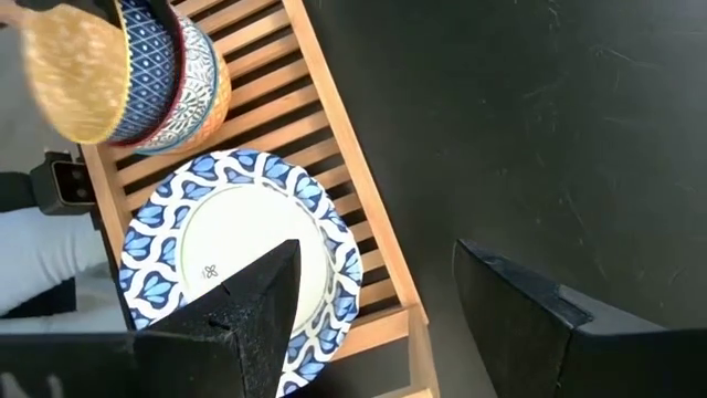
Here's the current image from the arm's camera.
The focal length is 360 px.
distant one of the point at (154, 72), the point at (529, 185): point at (529, 185)
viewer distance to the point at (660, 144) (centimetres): 28.6
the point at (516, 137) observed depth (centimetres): 30.4
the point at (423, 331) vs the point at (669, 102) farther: point at (669, 102)
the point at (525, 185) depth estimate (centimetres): 30.1
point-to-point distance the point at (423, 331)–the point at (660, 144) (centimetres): 24.4
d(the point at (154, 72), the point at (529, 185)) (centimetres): 29.5
